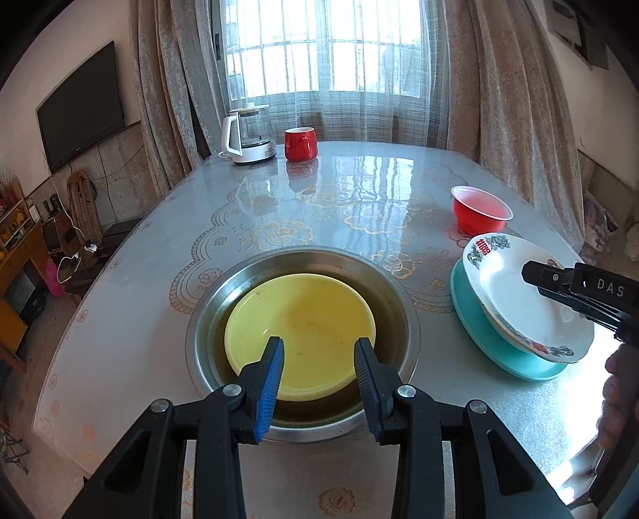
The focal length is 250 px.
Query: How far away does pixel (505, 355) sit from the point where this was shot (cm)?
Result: 17.7 cm
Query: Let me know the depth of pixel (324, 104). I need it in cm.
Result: 91.0 cm
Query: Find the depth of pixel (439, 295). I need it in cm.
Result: 25.8 cm
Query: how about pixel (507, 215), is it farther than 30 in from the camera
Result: No
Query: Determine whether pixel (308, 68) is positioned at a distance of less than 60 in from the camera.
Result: Yes
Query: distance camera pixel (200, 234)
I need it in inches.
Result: 14.6 in
